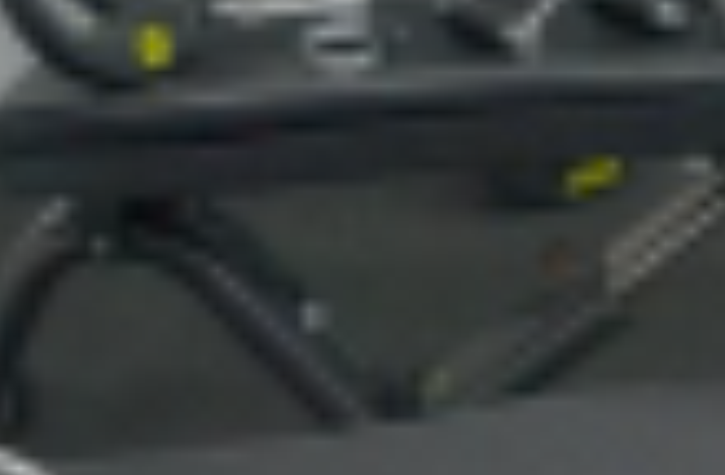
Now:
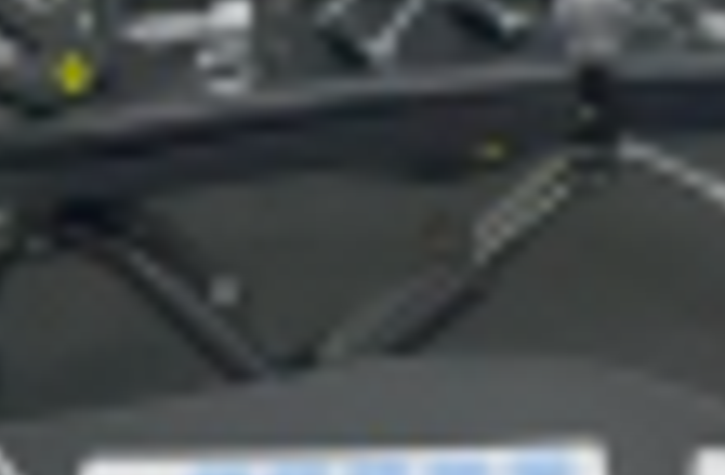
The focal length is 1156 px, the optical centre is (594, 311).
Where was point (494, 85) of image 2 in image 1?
[654, 83]
